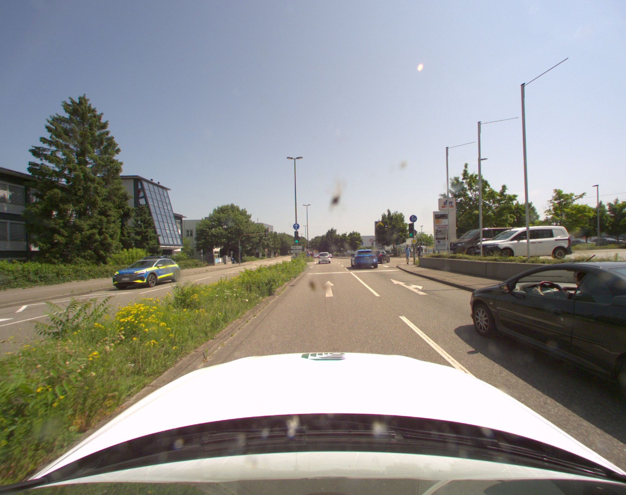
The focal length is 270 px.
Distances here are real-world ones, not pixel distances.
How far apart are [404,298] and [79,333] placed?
7616mm

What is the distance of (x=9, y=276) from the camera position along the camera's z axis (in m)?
14.6

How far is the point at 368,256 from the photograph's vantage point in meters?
21.0

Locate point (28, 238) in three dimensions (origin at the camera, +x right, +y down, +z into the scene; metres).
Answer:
(-28.51, -0.91, 27.59)

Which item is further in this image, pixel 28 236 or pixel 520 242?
pixel 28 236

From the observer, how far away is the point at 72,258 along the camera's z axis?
80.2ft

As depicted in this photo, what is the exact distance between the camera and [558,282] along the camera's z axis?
357cm

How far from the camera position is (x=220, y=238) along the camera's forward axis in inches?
2855

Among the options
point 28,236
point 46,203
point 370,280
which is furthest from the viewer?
point 28,236

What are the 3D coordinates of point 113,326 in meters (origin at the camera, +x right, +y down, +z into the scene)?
(-2.93, 1.16, 3.99)

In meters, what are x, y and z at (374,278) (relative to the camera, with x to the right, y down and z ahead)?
(3.31, 1.65, 14.15)

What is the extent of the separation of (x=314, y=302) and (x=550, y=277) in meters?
5.58

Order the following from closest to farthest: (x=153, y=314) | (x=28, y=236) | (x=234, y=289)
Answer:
(x=153, y=314) → (x=234, y=289) → (x=28, y=236)

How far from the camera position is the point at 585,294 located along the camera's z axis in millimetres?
3360

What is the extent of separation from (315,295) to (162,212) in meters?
42.7

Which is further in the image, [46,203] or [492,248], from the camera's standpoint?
[46,203]

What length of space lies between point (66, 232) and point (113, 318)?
93.1ft

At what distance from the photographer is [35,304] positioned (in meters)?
10.7

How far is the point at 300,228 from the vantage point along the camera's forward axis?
24640 mm

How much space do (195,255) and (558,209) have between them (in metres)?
80.7

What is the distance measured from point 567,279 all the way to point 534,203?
5251cm

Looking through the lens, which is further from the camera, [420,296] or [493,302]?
[420,296]

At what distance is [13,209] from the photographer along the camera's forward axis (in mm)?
26488
